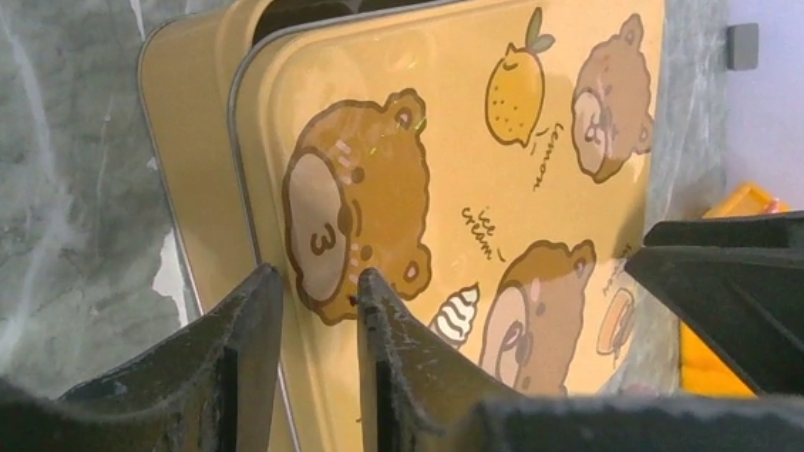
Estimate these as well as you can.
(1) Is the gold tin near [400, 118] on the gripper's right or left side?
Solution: Right
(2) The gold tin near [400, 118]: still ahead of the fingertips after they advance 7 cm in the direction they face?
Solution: No
